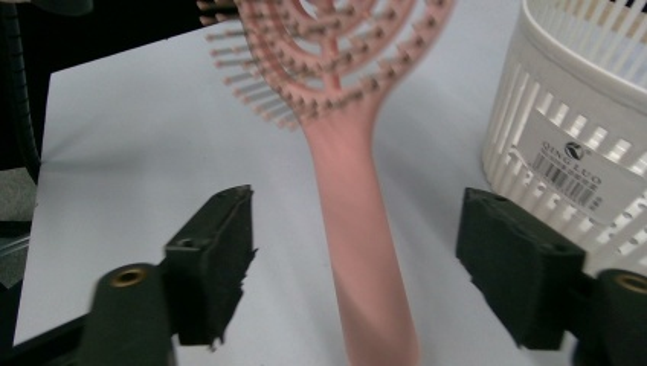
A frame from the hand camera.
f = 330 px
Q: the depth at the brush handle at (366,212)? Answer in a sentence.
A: The brush handle at (366,212) sits about 11.7 cm away.
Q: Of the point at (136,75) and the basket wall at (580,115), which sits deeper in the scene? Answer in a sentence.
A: The point at (136,75) is the farther one.
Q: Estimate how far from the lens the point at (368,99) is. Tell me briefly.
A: Looks like 10.8 cm.
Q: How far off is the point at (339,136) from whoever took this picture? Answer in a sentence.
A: It's roughly 11.3 cm from the lens.
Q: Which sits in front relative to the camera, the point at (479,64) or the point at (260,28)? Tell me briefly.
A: Should be the point at (260,28).
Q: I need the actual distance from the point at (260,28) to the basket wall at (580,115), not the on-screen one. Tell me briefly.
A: 12.2 cm or so.
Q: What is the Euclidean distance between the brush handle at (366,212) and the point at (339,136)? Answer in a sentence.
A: I'd say 2.8 cm.
